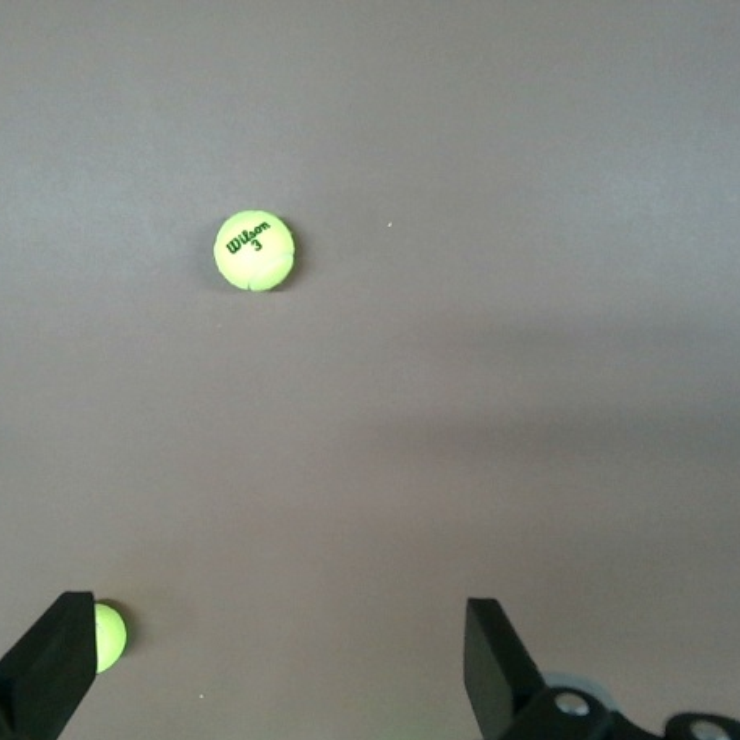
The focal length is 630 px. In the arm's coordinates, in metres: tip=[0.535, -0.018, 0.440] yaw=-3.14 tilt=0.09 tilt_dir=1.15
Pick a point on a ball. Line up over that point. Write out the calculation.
Ball: at (253, 242)
Where the gripper would land: (326, 382)
Offset right in the picture ≈ -0.057 m
Offset up in the picture ≈ 0.129 m
Picture right, in the arm's axes = (cos(yaw), sin(yaw)) = (cos(-3.14), sin(-3.14)) = (-1.000, -0.002)
Picture up, in the arm's axes = (-sin(yaw), cos(yaw)) = (0.002, -1.000)
Move = offset right × picture right + offset up × picture up = -0.057 × (-1.000, -0.002) + 0.129 × (0.002, -1.000) = (0.057, -0.129) m
Target = tip + move = (0.535, -0.018) + (0.057, -0.129) = (0.592, -0.147) m
Distance to move = √(0.057² + (-0.129)²) = 0.141 m
Already lined up (within 0.02 m)? 0.141 ≥ 0.02, so no
